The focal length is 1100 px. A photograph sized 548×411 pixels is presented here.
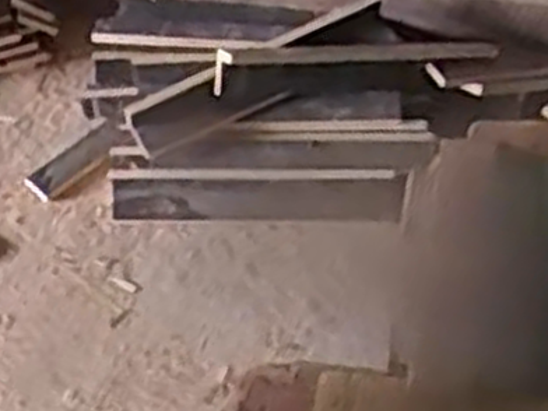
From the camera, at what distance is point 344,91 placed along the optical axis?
154.7 cm

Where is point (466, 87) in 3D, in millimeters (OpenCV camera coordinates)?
(260, -160, 1560)

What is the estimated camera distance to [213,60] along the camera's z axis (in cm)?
154.0

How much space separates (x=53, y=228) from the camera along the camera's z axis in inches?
60.88

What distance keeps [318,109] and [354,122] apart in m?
0.053

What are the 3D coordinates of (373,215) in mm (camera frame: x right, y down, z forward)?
(134, 16, 1533)

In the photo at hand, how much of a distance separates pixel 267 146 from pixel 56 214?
0.313 meters

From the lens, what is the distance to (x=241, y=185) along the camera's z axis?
5.028 ft

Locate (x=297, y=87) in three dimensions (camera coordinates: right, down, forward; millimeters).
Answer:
(29, -161, 1543)

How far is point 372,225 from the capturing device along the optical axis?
1.482 meters

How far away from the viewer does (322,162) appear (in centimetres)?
154.5

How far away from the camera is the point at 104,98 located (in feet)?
5.389

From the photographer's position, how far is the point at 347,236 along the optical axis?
149.3cm

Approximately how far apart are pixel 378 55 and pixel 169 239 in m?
0.385

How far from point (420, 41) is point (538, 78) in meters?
0.177

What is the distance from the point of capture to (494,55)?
1.596m
